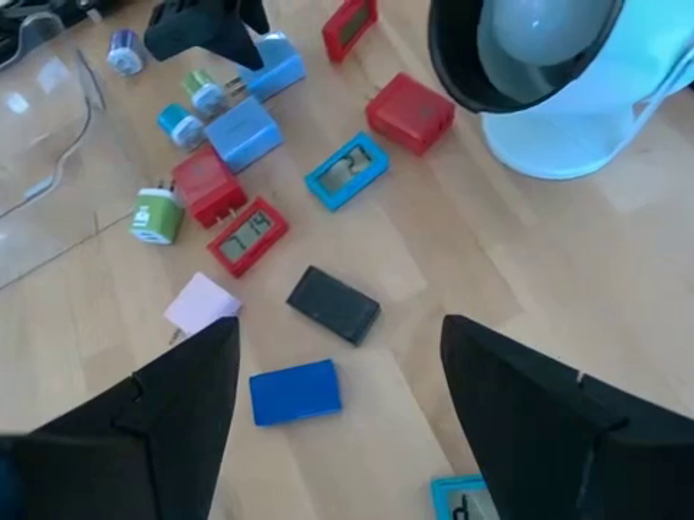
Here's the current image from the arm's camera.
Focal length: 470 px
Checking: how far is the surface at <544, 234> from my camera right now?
35.4 centimeters.

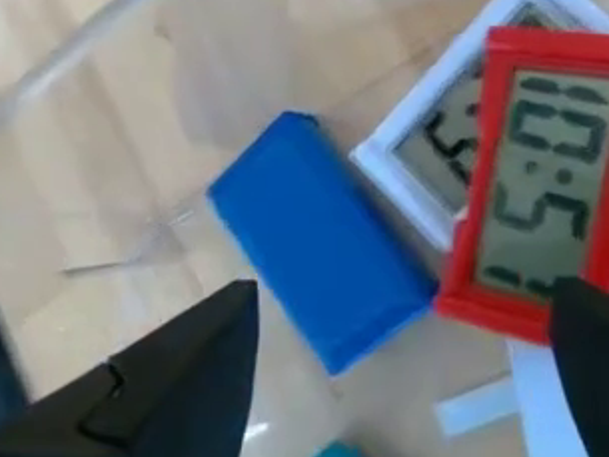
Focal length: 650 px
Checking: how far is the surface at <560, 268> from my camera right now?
12.6 centimeters.

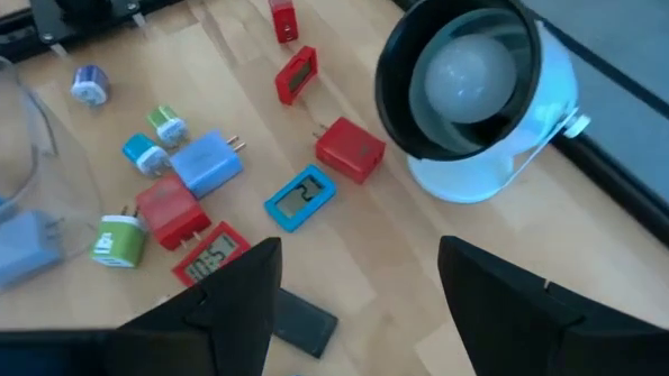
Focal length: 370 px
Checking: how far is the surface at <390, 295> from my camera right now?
31.4 centimeters.

